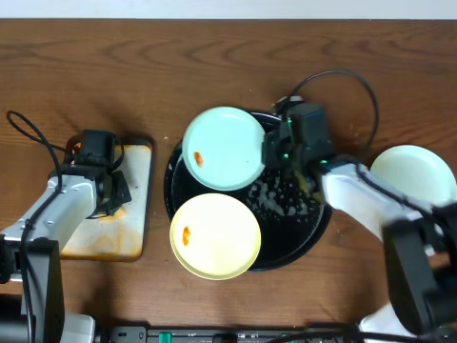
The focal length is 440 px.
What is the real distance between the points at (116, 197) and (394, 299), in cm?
51.5
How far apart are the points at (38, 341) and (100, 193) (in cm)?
26.2
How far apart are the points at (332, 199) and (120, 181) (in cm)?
40.0
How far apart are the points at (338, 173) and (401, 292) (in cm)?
20.2
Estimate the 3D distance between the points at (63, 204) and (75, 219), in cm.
3.7
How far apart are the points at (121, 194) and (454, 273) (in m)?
0.562
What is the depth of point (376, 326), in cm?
63.0
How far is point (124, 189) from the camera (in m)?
0.836
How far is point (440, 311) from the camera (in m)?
0.453
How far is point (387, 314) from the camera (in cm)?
58.1
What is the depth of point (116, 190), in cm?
83.5
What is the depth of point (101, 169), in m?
0.672
